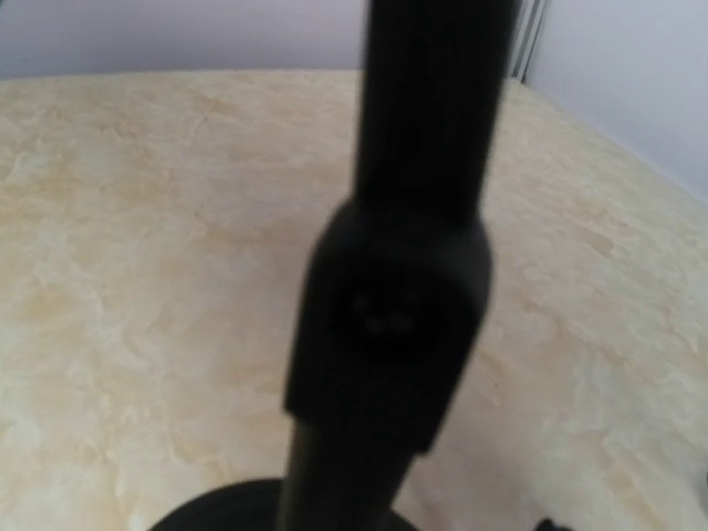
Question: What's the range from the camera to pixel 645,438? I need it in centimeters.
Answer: about 23 centimeters

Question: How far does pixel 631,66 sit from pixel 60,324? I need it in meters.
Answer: about 0.60 meters

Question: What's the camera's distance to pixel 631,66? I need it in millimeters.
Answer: about 567 millimeters

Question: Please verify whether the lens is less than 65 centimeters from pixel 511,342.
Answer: yes

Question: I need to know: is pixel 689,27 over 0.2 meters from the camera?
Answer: yes

